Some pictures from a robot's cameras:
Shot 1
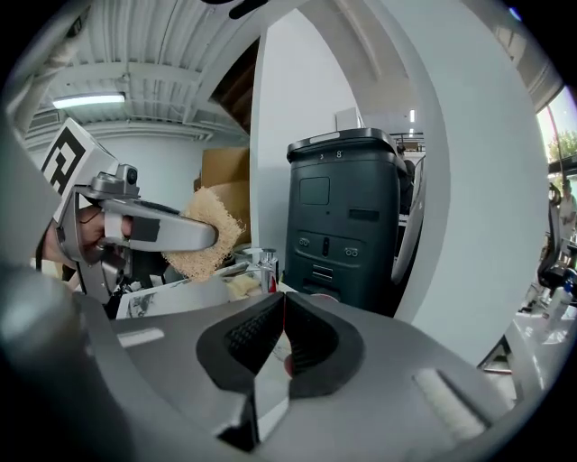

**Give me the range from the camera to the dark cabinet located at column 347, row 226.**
51.7 cm

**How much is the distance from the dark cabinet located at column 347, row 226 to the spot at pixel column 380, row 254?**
17.5 cm

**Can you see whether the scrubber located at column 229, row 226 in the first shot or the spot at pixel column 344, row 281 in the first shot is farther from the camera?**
the spot at pixel column 344, row 281 in the first shot

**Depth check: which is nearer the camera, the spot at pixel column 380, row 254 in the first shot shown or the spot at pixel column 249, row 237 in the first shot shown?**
the spot at pixel column 380, row 254 in the first shot shown

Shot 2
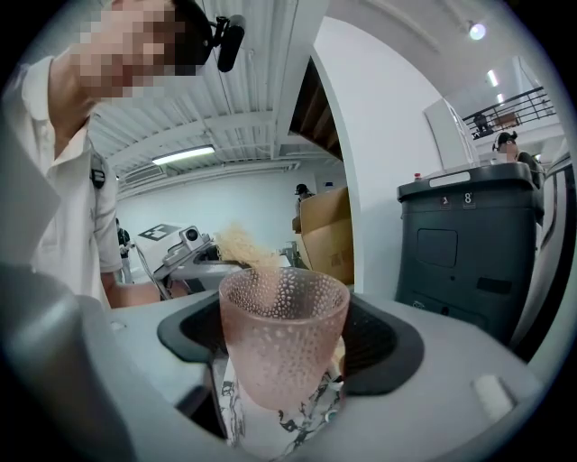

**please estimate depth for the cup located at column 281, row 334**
6.2 cm

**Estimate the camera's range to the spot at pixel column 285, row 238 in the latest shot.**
328.5 cm

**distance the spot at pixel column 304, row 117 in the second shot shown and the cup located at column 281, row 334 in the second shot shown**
233.5 cm

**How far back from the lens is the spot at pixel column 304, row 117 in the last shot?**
167.8 cm

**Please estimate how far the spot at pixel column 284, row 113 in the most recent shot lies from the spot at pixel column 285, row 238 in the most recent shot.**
253.3 cm

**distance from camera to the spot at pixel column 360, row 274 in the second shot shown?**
68.1 cm

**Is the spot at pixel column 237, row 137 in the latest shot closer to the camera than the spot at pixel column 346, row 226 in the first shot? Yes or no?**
no

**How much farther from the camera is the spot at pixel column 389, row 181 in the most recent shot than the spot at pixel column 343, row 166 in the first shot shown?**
15.0 cm

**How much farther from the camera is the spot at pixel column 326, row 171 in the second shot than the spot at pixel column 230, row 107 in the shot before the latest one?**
175.2 cm

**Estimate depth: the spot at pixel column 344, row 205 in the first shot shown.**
51.4 cm

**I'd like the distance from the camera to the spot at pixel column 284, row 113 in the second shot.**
150.0 cm

